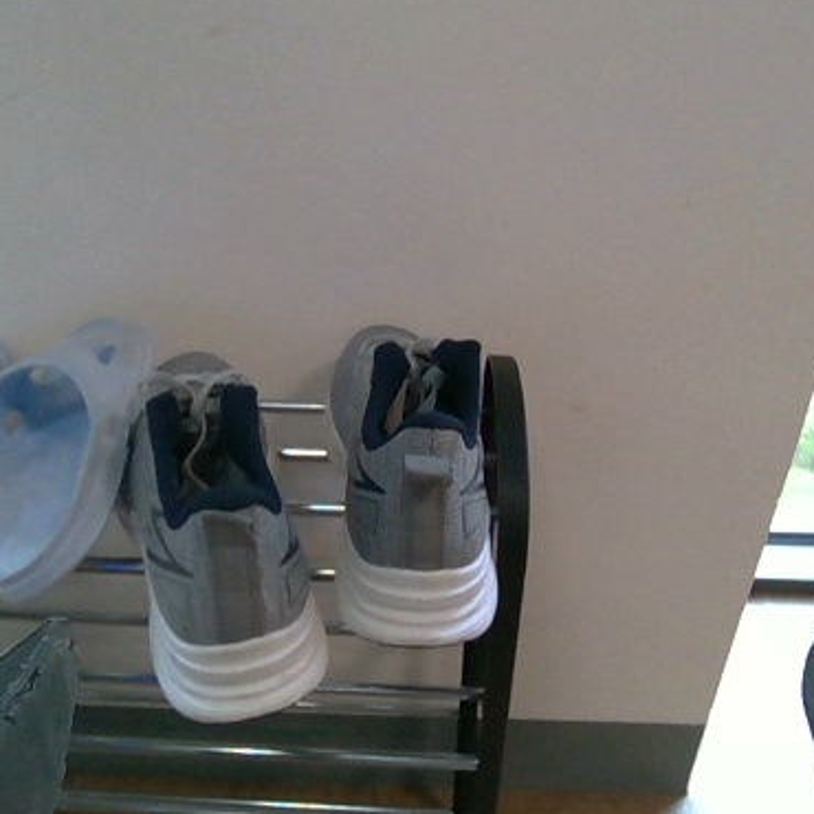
Prompt: What distance separates the grey sneaker near x=416, y=577 from the camera? No need to be exact.
Response: Around 17 inches.

Prompt: Please estimate the real-world length of the grey sneaker near x=416, y=577, taking its longest visible dimension. No need to be exact.
Response: Around 6 inches.

Prompt: What's the z-distance of the rack from the camera? No need to be exact.
Response: Around 30 inches.

